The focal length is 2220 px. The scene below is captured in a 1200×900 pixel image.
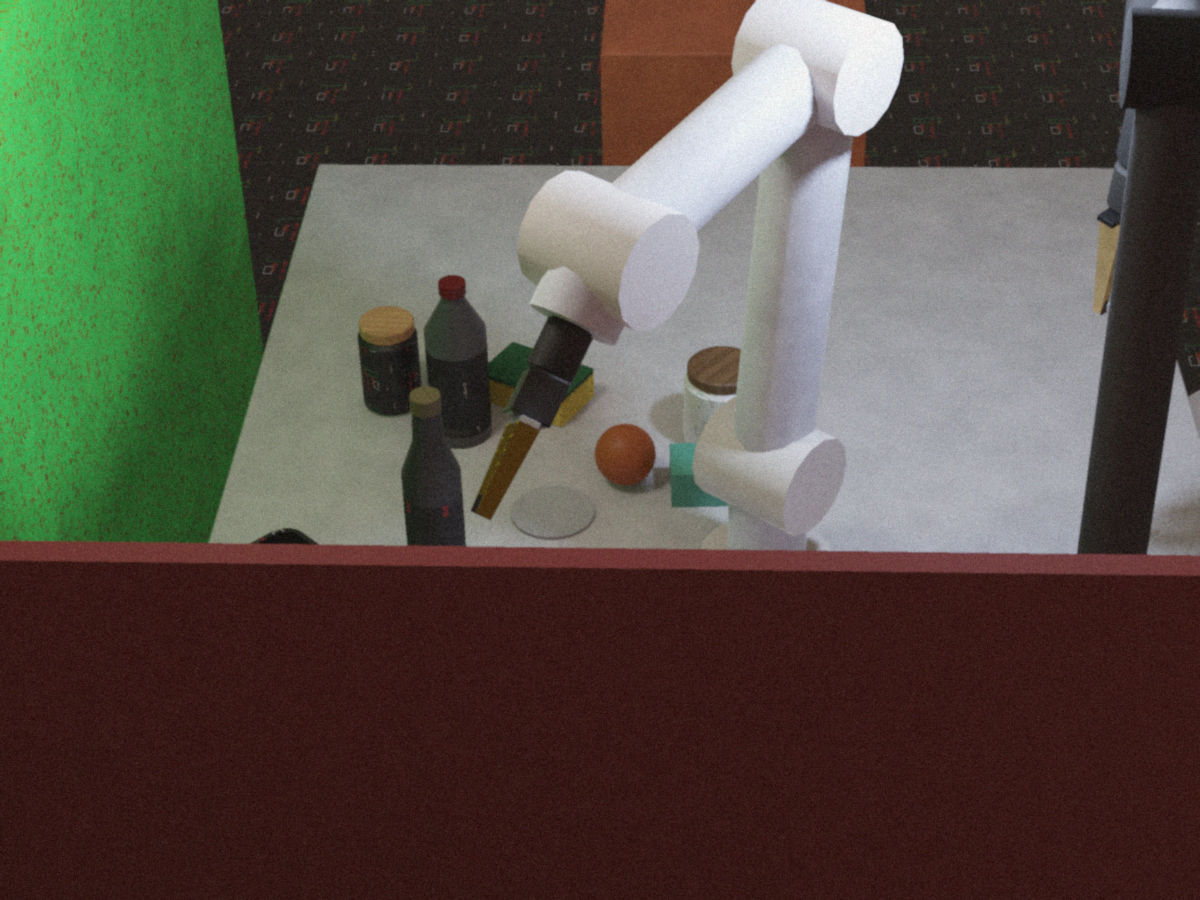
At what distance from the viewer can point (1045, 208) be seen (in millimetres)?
2877

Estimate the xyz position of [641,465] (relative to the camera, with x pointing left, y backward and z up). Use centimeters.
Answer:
(-4.5, -238.5, -1.7)

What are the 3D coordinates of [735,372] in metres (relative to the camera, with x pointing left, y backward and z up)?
(-0.147, -2.413, 0.084)

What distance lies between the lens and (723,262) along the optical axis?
2.786 meters

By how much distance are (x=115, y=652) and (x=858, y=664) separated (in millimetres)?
485

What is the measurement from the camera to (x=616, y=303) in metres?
1.810

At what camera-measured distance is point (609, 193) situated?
184.0 cm

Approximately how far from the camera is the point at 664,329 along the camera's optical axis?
2666mm

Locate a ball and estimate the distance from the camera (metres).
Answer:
(625,454), 2.377 metres

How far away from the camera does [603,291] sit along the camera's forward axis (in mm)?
1812

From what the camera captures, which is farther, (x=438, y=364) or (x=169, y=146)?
(x=169, y=146)

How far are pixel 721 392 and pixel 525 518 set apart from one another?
25.2 cm

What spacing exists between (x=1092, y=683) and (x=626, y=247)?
56.1cm

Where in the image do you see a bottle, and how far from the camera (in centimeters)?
(431, 478), 219.1 centimeters

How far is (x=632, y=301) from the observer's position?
1821 mm

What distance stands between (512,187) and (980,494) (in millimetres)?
858

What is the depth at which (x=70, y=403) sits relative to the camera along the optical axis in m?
2.230

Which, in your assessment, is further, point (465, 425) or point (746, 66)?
point (465, 425)

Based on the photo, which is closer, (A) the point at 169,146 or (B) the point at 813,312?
(B) the point at 813,312
